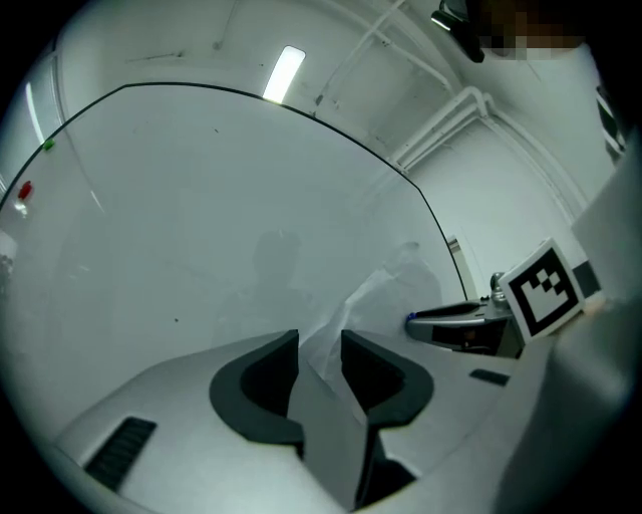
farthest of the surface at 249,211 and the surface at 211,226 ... the surface at 249,211
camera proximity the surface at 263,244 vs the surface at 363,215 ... the surface at 263,244
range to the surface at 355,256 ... 188 millimetres
